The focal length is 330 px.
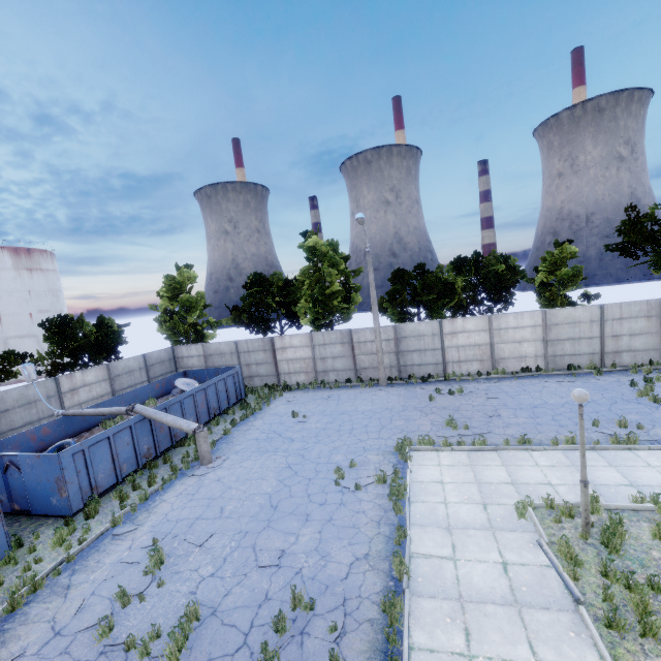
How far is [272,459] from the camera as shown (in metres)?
13.3

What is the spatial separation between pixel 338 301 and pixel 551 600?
59.8 ft

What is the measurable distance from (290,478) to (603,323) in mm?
19221

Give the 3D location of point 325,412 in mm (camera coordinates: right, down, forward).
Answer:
(-249, 4402, 17719)

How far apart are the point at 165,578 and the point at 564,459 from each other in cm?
1194

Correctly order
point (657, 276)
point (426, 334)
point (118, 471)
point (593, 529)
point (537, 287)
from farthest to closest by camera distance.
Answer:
point (657, 276) > point (537, 287) > point (426, 334) > point (118, 471) > point (593, 529)

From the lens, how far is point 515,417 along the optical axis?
14188mm

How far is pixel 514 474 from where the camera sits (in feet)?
33.6

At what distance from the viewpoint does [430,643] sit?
5.77m

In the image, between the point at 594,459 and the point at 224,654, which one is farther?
the point at 594,459

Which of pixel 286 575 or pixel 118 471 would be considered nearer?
pixel 286 575

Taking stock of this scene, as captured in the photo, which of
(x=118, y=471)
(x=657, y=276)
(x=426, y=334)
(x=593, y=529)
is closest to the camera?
(x=593, y=529)

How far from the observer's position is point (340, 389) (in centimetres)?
2153

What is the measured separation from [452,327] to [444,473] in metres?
11.9

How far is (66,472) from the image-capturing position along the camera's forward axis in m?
10.7

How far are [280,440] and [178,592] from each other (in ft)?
24.9

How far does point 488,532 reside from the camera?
809 cm

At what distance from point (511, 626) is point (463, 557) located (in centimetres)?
161

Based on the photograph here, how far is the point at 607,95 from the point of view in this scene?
3012 inches

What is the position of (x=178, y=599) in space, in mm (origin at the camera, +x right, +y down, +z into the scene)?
(-3362, 5937, 7293)

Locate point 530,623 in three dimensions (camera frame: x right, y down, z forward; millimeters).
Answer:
(3564, 5222, 5895)

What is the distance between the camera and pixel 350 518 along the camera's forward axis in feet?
30.1

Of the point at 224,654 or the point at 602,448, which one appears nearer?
the point at 224,654
